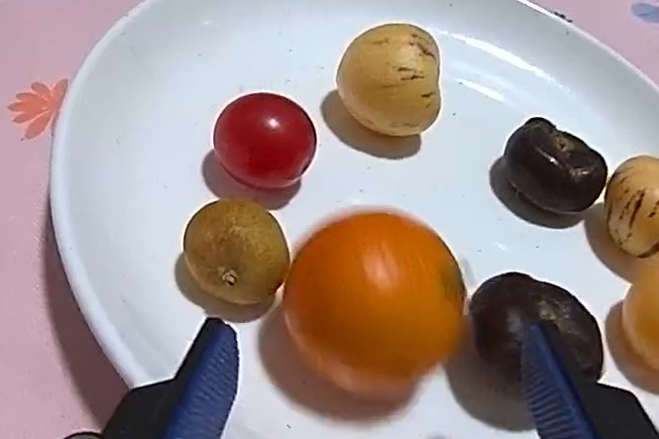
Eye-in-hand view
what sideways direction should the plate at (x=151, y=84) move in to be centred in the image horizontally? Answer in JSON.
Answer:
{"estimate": "right"}
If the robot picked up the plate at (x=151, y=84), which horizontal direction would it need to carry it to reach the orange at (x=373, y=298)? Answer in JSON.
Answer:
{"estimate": "right"}
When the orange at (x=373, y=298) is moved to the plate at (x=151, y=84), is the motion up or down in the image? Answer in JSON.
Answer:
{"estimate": "up"}
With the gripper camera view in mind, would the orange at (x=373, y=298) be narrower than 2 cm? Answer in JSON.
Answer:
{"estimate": false}
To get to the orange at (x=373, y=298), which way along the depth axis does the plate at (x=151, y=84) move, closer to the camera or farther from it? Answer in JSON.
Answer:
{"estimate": "closer"}
